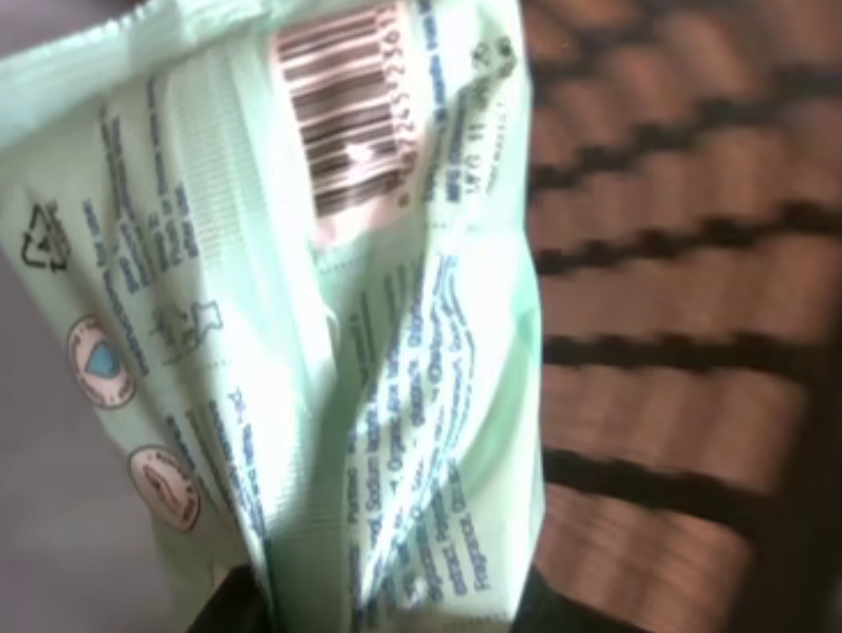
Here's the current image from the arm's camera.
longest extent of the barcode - 2cm
